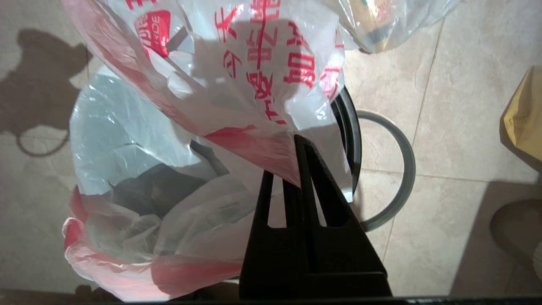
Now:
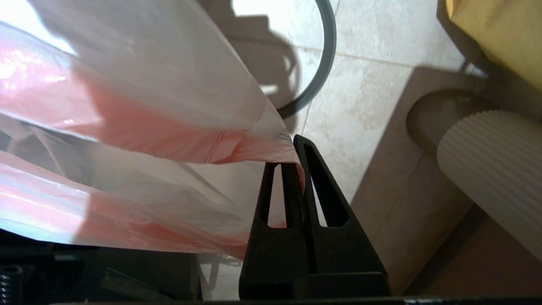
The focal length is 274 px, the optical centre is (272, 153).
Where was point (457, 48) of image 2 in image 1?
[527, 164]
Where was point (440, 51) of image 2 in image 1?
[511, 167]
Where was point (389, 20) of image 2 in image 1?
[458, 147]
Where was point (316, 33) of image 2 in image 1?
[397, 161]
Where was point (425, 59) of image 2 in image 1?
[498, 174]
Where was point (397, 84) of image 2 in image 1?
[474, 197]
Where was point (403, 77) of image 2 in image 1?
[479, 190]
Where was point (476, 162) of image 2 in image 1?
out of view
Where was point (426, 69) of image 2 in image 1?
[500, 183]
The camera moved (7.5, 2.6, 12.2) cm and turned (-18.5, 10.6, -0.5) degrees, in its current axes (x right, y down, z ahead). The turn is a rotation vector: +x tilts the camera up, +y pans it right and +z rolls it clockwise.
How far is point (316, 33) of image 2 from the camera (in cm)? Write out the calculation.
Match in image 1: (397, 161)
Lens distortion: small
Corrected for the turn = (397, 161) rotated by (18.5, -10.6, 0.5) degrees = (344, 73)
Disparity in y = 73 - 33 = 40 px
Pixels from centre = 73 - 153 = -80 px
Depth = (focal length * move down - pixels from centre * move ahead) / disparity = (274 * 2.6 - (-80) * 12.2) / 40 = (712.4 - (-976)) / 40 = 1688.4 / 40 = 42.2 cm
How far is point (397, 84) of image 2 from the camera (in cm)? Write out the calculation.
Match in image 1: (474, 197)
Lens distortion: small
Corrected for the turn = (474, 197) rotated by (18.5, -10.6, 0.5) degrees = (404, 109)
Disparity in y = 109 - 84 = 25 px
Pixels from centre = 109 - 153 = -44 px
Depth = (focal length * move down - pixels from centre * move ahead) / disparity = (274 * 2.6 - (-44) * 12.2) / 25 = (712.4 - (-536.8)) / 25 = 1249.2 / 25 = 50.0 cm
